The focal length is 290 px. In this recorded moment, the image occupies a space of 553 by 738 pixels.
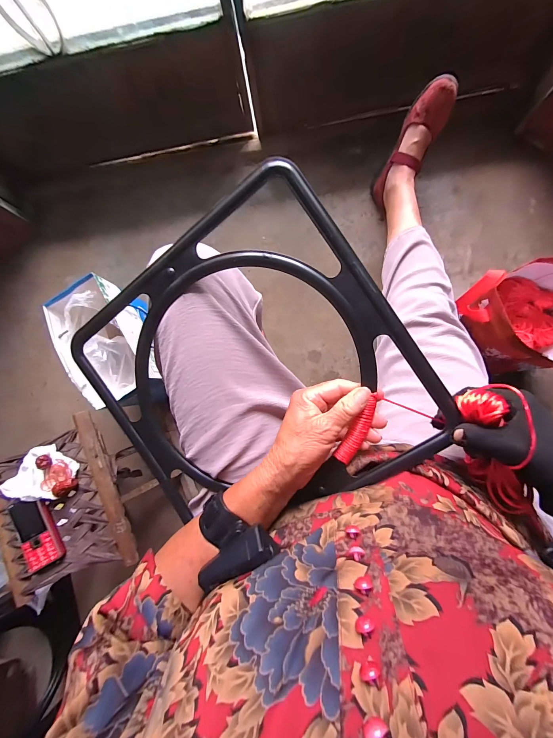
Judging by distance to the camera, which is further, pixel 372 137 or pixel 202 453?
pixel 372 137

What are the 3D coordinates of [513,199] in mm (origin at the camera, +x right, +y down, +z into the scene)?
(601, -430, 748)

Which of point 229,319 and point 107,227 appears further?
point 107,227

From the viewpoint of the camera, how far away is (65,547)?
0.54 metres

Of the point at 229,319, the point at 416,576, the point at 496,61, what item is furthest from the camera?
the point at 496,61

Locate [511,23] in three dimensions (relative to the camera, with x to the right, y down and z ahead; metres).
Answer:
(0.544, -0.800, 0.683)

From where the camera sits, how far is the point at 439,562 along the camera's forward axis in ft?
0.68

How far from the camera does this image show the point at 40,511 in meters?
0.53

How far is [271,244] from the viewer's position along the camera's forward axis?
0.82m

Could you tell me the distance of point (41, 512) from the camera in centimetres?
52.7

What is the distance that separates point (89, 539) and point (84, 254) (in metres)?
0.79

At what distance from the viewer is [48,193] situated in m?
0.85

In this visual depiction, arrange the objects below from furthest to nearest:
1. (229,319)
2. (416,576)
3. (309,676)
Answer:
(229,319) → (416,576) → (309,676)

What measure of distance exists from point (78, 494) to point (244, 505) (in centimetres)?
43.2

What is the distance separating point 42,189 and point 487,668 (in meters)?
1.23

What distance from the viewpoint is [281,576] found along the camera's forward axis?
21.6 centimetres

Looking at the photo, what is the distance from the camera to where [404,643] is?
16.9cm

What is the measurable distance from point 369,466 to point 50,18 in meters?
0.92

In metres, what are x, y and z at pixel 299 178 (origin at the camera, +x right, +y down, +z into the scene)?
(0.021, -0.179, 0.277)

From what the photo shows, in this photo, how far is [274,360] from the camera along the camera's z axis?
0.36m

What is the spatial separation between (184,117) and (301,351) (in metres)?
0.71

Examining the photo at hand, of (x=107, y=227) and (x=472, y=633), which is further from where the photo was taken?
(x=107, y=227)

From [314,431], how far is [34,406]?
974mm
